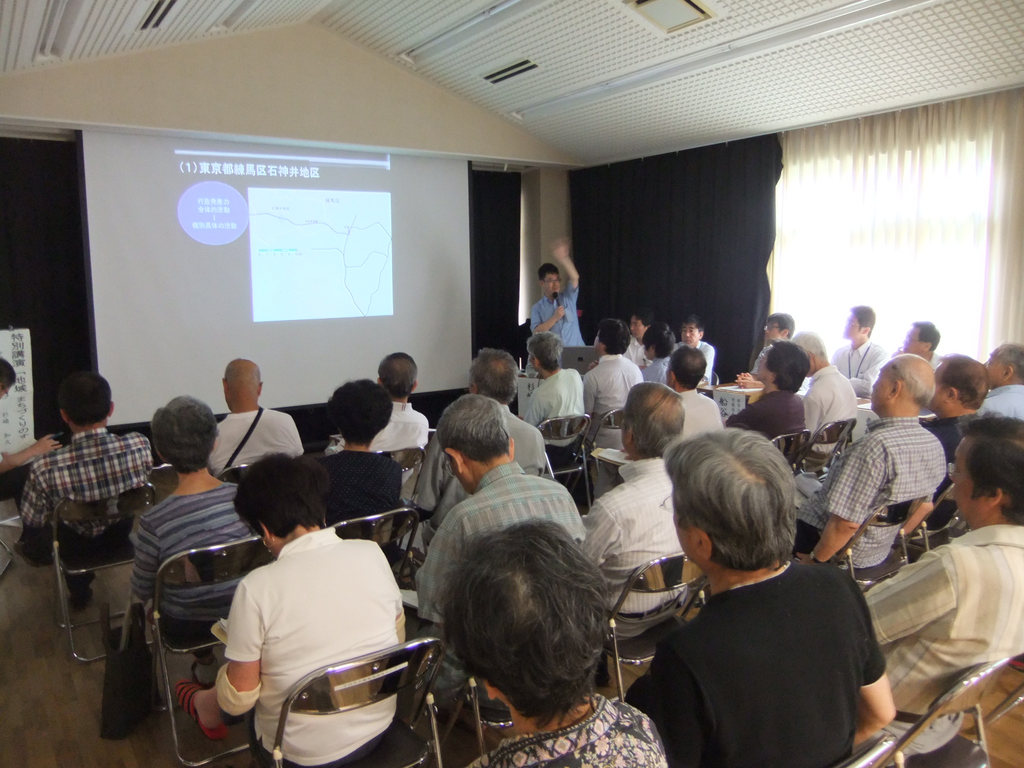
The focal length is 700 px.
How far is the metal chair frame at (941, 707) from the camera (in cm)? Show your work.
Edges: (895, 767), (1011, 658)
Actual size ≈ 30.8 cm
Size in the image = √((1011 − 895)² + (767 − 658)²) = 159 px
Depth = focal length × actual size ÷ size in the image = 700 × 30.8 ÷ 159 = 135.6 cm
